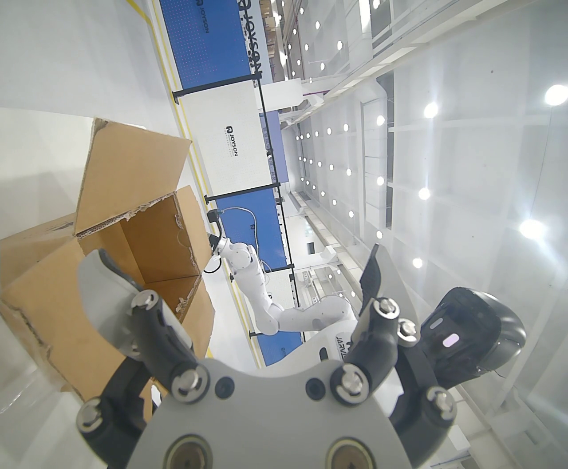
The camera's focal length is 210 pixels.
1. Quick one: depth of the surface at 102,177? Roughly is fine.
21 cm
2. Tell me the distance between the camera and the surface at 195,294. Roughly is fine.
50 cm
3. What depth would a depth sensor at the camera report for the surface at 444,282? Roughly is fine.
525 cm
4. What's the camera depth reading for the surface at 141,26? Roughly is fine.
196 cm
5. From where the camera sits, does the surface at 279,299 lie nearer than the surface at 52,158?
No
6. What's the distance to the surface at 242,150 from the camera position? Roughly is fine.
287 cm
